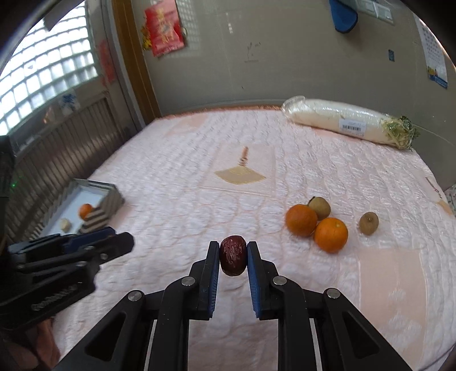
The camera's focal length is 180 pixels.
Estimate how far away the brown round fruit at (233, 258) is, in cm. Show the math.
Real size ≈ 2.7 cm
Edges: (233, 235), (233, 276)
Size in the image = 276 − 235 = 41 px
Depth = focal length × real size / size in the image = 180 × 2.7 / 41 = 11.9 cm
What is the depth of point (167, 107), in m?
0.708
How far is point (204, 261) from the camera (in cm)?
10.0
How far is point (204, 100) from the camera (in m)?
0.650
